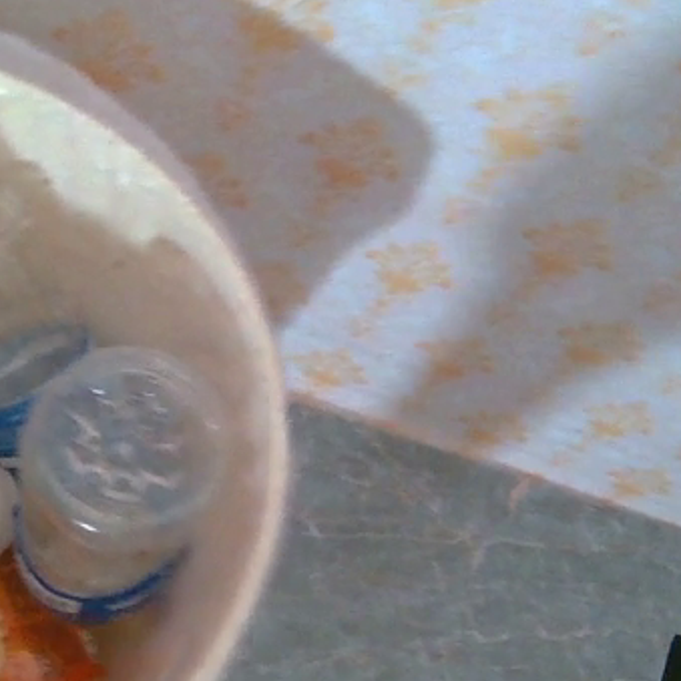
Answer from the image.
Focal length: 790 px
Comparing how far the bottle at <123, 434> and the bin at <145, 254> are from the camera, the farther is the bin.
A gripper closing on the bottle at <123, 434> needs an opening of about 2 inches.
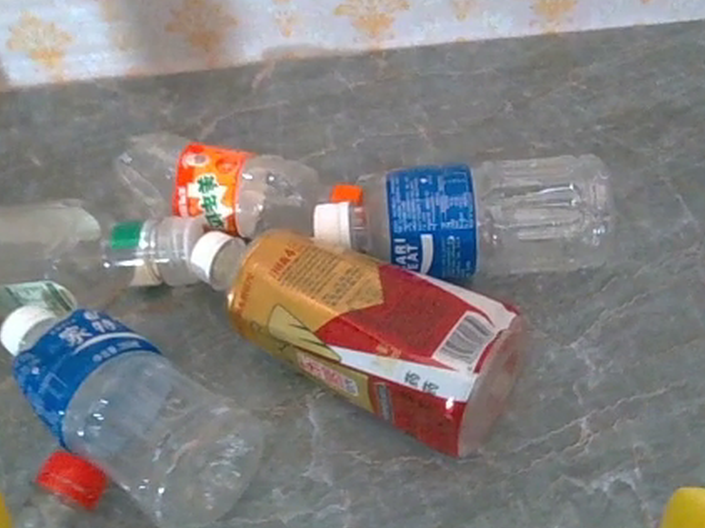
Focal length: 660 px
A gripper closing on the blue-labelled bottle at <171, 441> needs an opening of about 2 inches.
